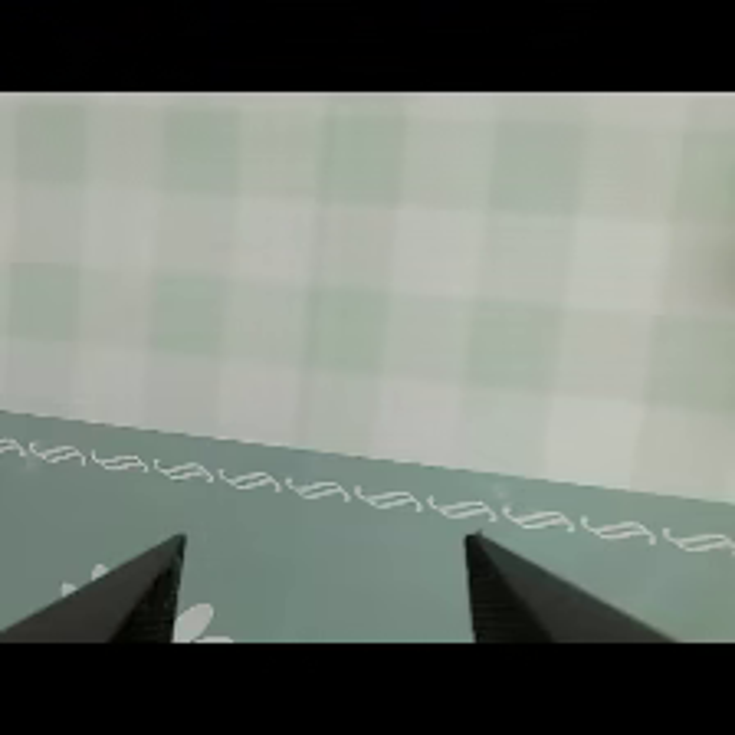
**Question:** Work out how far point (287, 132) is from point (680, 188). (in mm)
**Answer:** approx. 178 mm

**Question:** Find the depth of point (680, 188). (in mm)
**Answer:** approx. 326 mm

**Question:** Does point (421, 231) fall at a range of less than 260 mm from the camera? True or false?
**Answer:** false

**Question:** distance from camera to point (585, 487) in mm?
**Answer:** approx. 344 mm

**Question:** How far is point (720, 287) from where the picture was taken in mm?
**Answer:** approx. 327 mm

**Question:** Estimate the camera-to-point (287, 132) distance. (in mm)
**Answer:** approx. 358 mm

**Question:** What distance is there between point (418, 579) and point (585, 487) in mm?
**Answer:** approx. 89 mm

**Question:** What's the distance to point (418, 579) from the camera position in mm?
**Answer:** approx. 362 mm

